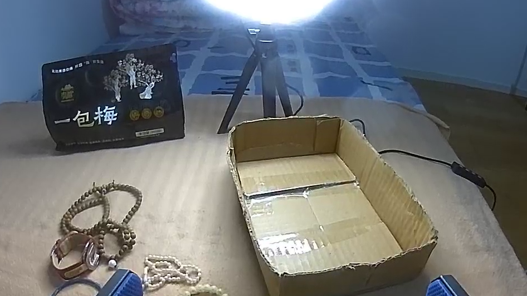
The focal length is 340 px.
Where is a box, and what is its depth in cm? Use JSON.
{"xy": [335, 227], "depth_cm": 39.1}
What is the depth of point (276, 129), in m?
0.479
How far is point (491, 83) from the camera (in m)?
1.781
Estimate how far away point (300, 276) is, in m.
0.263
